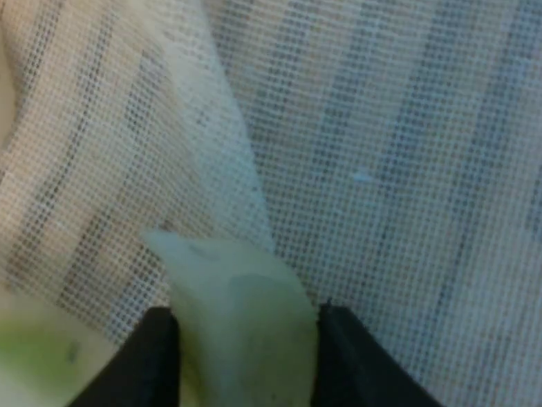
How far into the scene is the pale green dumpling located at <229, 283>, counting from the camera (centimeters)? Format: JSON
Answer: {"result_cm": 11.5}
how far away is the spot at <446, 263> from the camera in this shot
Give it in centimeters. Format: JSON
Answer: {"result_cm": 11.2}
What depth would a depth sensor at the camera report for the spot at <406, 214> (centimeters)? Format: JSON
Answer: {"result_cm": 11.3}
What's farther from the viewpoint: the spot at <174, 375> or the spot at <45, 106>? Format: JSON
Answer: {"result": "spot at <45, 106>"}
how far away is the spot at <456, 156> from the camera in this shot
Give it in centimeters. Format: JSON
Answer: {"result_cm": 11.3}
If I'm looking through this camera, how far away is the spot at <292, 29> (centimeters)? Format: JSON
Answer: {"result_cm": 11.8}
